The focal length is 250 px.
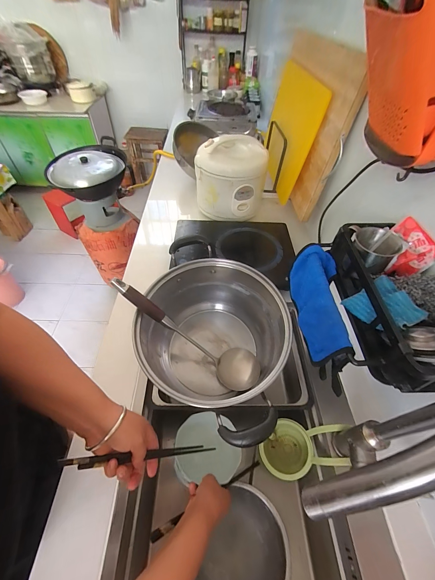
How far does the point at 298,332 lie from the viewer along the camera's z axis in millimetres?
632

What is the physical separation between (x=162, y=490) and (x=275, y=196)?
1082 mm

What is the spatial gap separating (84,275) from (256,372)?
5.225 feet

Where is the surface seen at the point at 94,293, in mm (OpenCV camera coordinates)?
(-831, 26, 1672)

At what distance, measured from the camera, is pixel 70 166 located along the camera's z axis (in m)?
1.073

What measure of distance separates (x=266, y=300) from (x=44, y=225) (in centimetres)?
214.5

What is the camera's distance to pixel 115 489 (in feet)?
1.349

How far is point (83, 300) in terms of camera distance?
164.8cm

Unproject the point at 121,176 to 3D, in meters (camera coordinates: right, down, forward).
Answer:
(-0.425, -0.507, 1.102)

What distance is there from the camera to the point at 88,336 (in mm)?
1539

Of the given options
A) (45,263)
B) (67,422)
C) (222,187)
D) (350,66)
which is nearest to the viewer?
(67,422)

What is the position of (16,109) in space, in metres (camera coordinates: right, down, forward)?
(-1.444, -1.295, 1.780)

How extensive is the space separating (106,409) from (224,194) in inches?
27.30

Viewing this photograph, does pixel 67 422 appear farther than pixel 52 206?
No

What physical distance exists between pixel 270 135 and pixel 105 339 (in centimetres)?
143.5

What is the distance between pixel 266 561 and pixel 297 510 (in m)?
0.124

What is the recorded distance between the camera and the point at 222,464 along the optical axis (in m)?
0.581

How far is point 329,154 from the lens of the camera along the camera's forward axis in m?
0.685

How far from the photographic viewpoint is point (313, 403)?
0.527 meters

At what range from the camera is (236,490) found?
0.539 metres

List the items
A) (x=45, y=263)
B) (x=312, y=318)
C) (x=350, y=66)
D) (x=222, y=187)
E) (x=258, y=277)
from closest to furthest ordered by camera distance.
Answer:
(x=312, y=318) → (x=258, y=277) → (x=350, y=66) → (x=222, y=187) → (x=45, y=263)

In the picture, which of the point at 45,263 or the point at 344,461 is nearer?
the point at 344,461

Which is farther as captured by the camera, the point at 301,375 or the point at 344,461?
the point at 301,375
